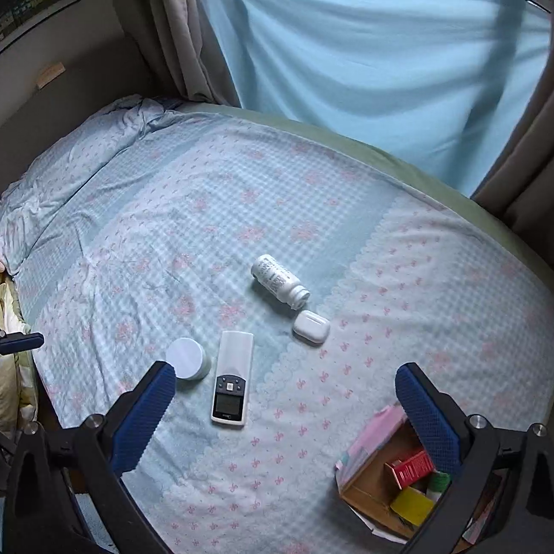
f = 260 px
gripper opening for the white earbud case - 60 millimetres.
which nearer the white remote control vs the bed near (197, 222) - The white remote control.
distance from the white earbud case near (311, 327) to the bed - 344 millimetres.
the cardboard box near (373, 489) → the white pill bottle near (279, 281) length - 378 millimetres.
